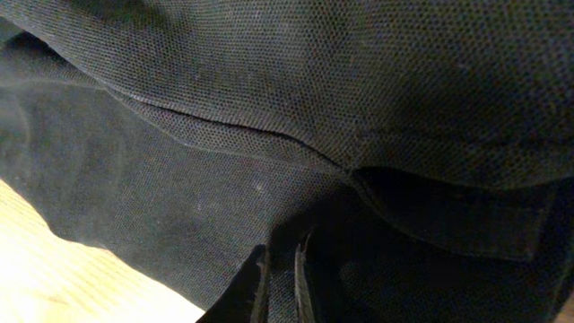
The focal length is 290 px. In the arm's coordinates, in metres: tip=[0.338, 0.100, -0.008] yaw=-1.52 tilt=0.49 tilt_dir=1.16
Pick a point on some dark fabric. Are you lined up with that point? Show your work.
Dark fabric: pixel (427, 138)
Going straight down, the gripper lands at: (288, 261)
Offset right in the image ≈ 0.038 m
Offset up in the image ≈ 0.044 m
Image right, in the arm's axes = (cos(yaw), sin(yaw)) = (cos(-1.52), sin(-1.52)) = (0.051, -0.999)
Image up, in the arm's axes = (-sin(yaw), cos(yaw)) = (0.999, 0.051)
Move = offset right * image right + offset up * image up = 0.038 * (0.051, -0.999) + 0.044 * (0.999, 0.051) = (0.046, -0.036) m
New position = tip + move = (0.338, 0.100) + (0.046, -0.036) = (0.384, 0.064) m
Distance to move = sqrt(0.046^2 + (-0.036)^2) = 0.058 m
Lined up (within 0.02 m)? 0.058 >= 0.02, so no
